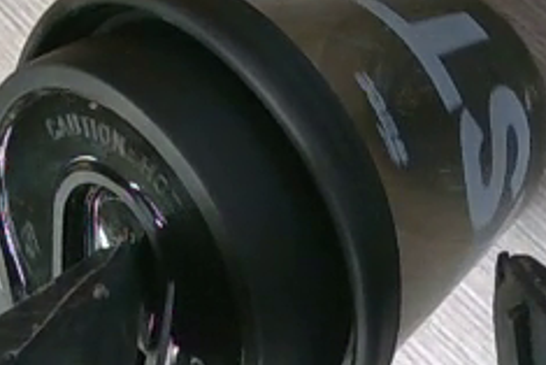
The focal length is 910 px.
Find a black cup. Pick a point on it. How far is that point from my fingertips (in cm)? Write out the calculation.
Where the fingertips would meet: at (316, 274), depth: about 14.9 cm
Black cup: at (307, 154), depth: about 12.6 cm
Forward = object depth - fingertip depth = 12.6 - 14.9 = -2.3 cm
Right of the fingertips: about -0.1 cm
Down from the fingertips: about -1.9 cm
Straight-line distance = sqrt(forward^2 + right^2 + down^2) = sqrt((-2.3)^2 + (-0.1)^2 + (-1.9)^2) = 3.0 cm
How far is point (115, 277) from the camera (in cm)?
12.9
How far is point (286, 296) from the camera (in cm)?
12.8
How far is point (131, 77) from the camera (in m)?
0.130
